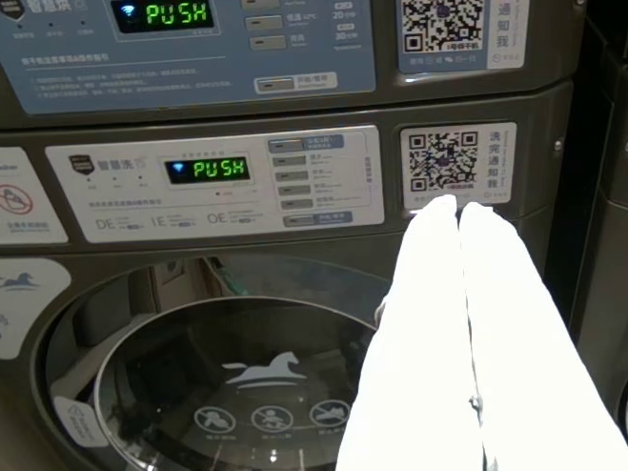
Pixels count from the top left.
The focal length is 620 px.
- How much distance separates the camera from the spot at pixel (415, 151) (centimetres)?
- 55.0 centimetres.
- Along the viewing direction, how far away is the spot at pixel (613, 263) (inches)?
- It's about 25.0 inches away.
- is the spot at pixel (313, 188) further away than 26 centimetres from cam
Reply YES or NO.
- YES
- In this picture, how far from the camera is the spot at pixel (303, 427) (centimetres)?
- About 83.7 centimetres.
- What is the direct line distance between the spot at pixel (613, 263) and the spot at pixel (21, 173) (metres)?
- About 0.584 metres, straight-line.
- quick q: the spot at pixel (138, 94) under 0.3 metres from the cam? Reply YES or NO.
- NO
